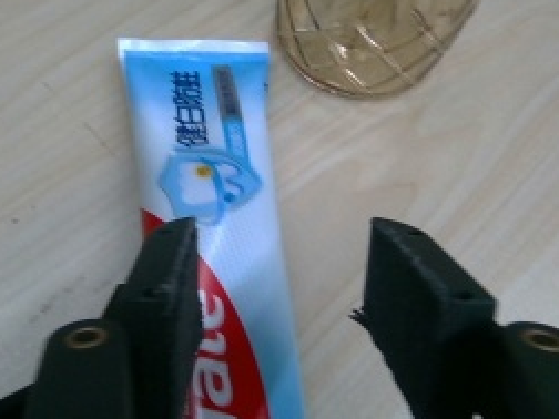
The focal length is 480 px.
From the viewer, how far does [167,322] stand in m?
0.071

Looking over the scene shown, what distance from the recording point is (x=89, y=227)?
16.3 cm

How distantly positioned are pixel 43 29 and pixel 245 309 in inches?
5.87

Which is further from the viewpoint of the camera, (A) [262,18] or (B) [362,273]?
(A) [262,18]

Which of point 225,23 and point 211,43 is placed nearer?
point 211,43

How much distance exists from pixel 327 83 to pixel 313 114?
0.013 meters

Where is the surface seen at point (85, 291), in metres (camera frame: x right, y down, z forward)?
(-0.064, 0.027, 0.154)

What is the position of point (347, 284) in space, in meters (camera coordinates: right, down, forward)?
(0.023, 0.026, 0.168)

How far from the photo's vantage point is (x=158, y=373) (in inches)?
2.82

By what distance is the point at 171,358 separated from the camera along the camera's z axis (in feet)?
0.236

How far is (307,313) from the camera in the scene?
0.161m

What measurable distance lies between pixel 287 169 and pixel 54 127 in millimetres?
90

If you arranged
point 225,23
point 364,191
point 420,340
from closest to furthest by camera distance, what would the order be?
point 420,340, point 364,191, point 225,23

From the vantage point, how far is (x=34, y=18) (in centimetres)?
19.8

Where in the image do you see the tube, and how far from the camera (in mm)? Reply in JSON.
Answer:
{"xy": [227, 269], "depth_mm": 139}

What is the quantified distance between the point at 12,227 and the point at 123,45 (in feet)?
0.255

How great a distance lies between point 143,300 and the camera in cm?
7.1

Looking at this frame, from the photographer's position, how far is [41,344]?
0.477 ft
